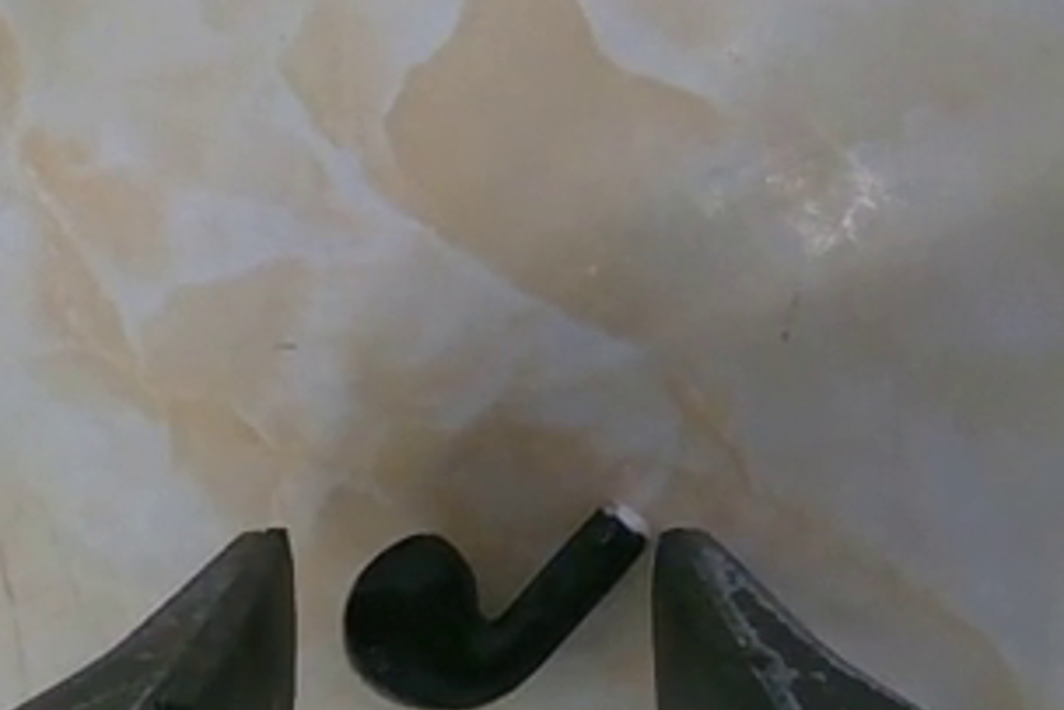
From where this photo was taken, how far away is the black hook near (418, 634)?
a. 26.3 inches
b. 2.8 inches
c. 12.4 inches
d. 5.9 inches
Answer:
d
